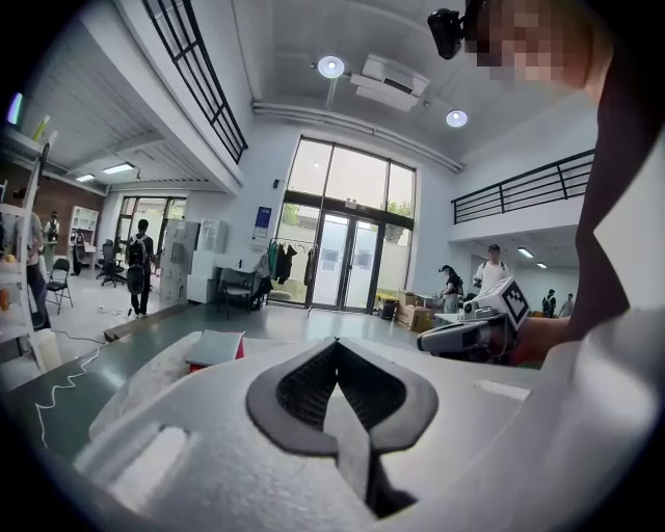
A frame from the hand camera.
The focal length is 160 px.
closer to viewer the surface at (x=343, y=334) vs the books seen at (x=213, y=348) ... the books seen at (x=213, y=348)
line length the surface at (x=244, y=213) to the books seen at (x=213, y=348) ... 3.36 metres
the surface at (x=243, y=150) distance from viewpoint ... 3.02 metres
